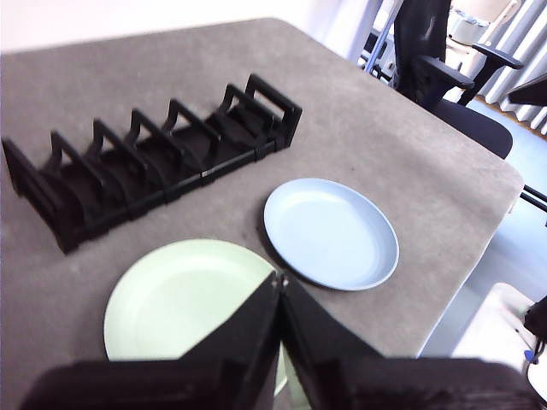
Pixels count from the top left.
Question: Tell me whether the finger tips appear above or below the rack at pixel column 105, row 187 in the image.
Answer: below

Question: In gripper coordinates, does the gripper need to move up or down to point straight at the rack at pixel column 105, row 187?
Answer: down

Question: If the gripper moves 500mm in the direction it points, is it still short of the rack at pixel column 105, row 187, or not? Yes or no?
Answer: no

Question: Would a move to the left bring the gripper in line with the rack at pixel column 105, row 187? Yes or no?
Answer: yes

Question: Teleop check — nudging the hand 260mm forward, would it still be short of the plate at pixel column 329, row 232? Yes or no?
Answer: yes

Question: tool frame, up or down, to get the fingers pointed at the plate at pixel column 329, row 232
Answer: down

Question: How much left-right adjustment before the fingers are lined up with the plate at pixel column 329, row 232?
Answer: 72mm to the right

